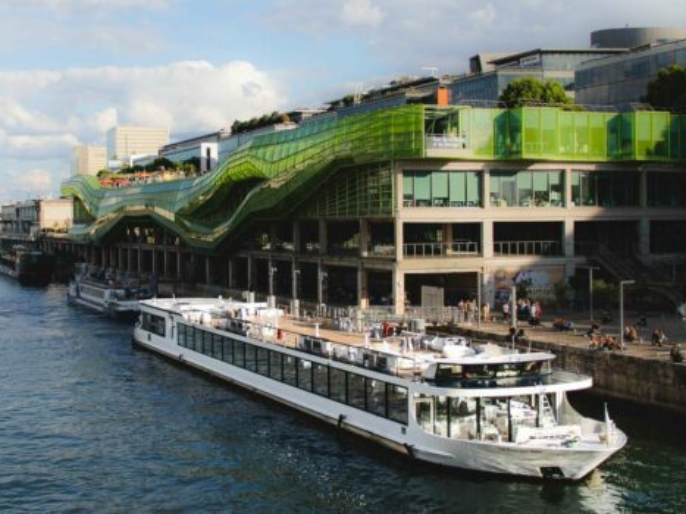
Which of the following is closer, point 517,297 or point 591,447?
point 591,447

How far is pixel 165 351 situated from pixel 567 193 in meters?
33.2

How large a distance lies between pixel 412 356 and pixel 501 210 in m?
34.3

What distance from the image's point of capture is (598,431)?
40.2 m

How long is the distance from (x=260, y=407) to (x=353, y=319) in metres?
12.5

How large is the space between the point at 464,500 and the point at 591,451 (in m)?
5.02

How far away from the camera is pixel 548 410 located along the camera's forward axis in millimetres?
40645

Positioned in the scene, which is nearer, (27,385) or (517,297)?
(27,385)

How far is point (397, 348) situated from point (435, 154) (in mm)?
28367

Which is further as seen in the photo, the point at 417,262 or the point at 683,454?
the point at 417,262

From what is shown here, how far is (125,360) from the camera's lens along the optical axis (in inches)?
2773

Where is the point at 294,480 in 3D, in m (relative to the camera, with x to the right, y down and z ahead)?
(-1.93, 8.89, 39.99)

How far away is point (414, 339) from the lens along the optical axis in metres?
48.5

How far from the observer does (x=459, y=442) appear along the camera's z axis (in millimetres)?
39100

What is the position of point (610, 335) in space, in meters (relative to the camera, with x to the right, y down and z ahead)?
(15.02, 4.43, 57.88)

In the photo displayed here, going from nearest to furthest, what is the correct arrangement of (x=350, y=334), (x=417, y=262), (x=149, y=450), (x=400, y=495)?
(x=400, y=495) < (x=149, y=450) < (x=350, y=334) < (x=417, y=262)

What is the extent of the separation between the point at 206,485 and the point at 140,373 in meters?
25.9

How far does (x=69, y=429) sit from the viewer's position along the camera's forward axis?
48.7 m

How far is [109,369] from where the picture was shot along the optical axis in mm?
66539

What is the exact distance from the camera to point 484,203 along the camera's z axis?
76866 mm

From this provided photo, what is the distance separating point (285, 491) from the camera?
3878 cm

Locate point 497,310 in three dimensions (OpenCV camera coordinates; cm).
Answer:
(1118, 390, 7421)

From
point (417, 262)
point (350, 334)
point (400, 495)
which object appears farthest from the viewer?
point (417, 262)
